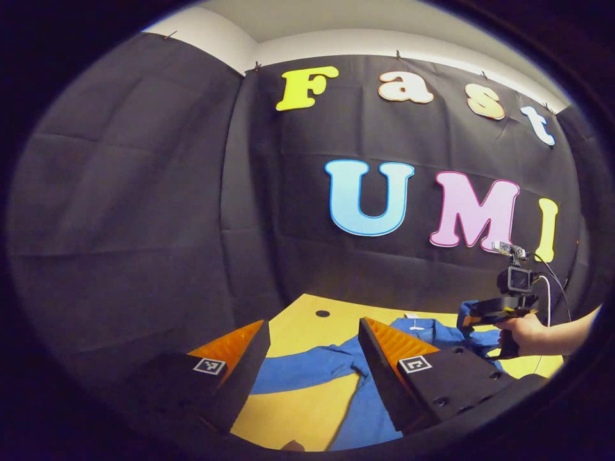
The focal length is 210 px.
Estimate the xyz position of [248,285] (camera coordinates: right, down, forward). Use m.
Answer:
(-0.274, 0.288, 0.895)

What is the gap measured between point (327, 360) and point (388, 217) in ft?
1.802

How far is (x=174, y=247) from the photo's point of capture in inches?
25.16

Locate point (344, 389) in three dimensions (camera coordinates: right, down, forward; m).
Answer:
(0.073, 0.371, 0.293)

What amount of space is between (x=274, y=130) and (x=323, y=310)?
2.753ft

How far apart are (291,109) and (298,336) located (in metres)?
0.949

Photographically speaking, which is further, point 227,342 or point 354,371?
point 354,371

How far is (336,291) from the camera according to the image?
0.828 m

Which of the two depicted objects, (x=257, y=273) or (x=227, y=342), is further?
(x=257, y=273)

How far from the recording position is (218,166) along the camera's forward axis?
0.780 meters

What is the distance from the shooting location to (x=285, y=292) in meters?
0.935

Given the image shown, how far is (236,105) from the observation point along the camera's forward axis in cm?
76.9

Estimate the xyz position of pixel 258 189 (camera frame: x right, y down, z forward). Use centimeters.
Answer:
(-21.3, -20.4, 85.7)

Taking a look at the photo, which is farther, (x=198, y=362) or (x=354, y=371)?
(x=354, y=371)

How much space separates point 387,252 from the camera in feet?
2.318

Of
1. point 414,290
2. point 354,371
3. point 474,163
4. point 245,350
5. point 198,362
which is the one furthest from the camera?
point 414,290

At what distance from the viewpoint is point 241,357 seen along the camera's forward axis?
85 mm

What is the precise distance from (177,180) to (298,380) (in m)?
0.808

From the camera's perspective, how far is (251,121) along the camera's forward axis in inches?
31.35

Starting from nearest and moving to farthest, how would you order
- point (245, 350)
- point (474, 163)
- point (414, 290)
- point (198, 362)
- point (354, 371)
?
point (198, 362), point (245, 350), point (354, 371), point (474, 163), point (414, 290)

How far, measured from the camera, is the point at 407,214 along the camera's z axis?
0.652m

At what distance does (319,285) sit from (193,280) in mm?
528

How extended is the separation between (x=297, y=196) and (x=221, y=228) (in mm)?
358
